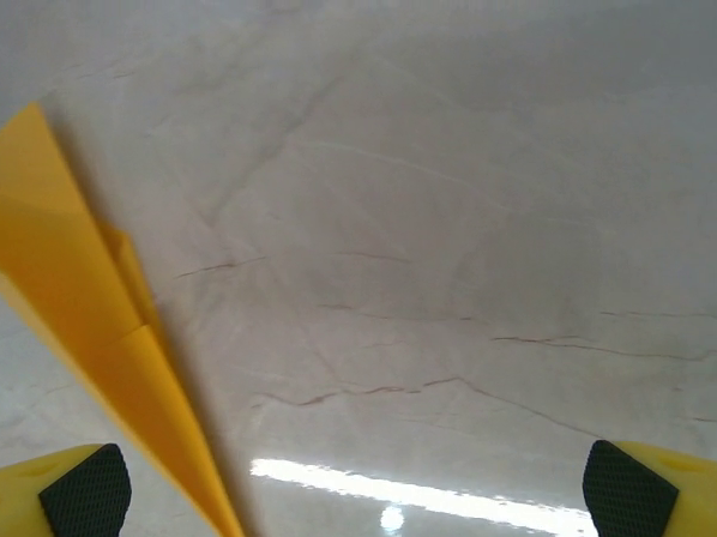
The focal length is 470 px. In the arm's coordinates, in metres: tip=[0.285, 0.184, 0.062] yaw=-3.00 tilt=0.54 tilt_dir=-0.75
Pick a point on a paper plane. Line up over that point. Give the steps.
Paper plane: at (79, 312)
Where the gripper would land: (415, 398)
Offset right in the image: about -0.132 m
Offset up in the image: about 0.023 m
Image right, in the arm's axes = (cos(yaw), sin(yaw)) = (cos(-3.00), sin(-3.00)) = (-0.990, -0.141)
Image up, in the arm's axes = (-sin(yaw), cos(yaw)) = (0.141, -0.990)
Move = offset right * image right + offset up * image up = -0.132 * (-0.990, -0.141) + 0.023 * (0.141, -0.990) = (0.134, -0.004) m
Goal = tip + move = (0.285, 0.184) + (0.134, -0.004) = (0.419, 0.180) m
Length of the move = sqrt(0.134^2 + (-0.004)^2) = 0.134 m
Lined up before the move (within 0.02 m)? 0.134 >= 0.02, so no
